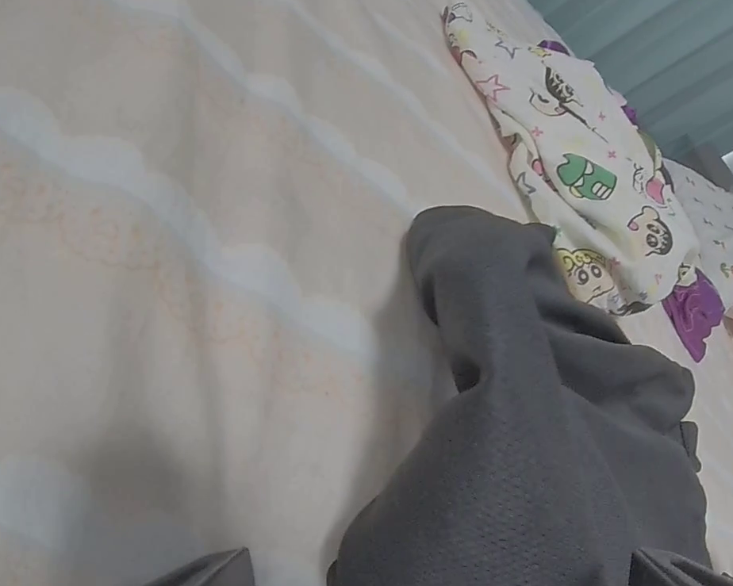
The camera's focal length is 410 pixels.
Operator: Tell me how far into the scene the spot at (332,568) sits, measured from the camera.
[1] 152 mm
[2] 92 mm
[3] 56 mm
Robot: [2] 92 mm
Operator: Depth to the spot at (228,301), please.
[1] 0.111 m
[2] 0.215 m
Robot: [1] 0.111 m
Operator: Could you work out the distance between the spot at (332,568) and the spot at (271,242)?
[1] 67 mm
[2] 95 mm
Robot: [2] 95 mm
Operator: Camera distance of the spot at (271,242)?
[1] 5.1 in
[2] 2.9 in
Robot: [1] 5.1 in
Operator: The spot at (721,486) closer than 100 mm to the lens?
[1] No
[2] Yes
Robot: [1] No
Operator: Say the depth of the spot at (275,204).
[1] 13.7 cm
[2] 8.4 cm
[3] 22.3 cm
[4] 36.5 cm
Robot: [1] 13.7 cm
